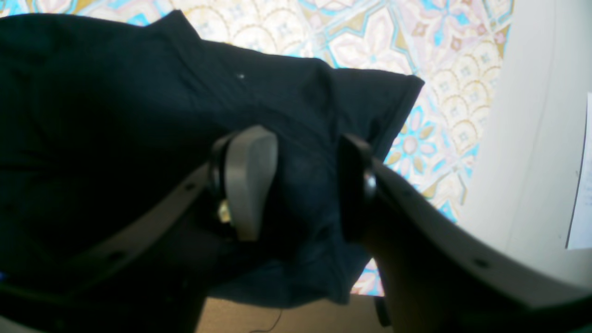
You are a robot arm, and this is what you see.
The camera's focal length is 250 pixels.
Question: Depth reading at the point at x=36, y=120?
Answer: The point at x=36, y=120 sits about 6 in away.

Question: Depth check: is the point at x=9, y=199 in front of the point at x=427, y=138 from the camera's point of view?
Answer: Yes

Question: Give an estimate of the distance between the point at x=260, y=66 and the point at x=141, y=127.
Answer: Looks like 4 in.

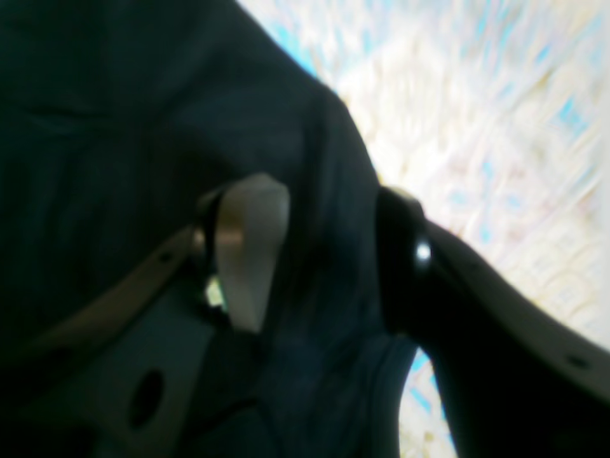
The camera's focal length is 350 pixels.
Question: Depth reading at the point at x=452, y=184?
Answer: The point at x=452, y=184 sits about 10 in away.

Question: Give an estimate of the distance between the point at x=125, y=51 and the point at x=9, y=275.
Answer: Looks like 7 in.

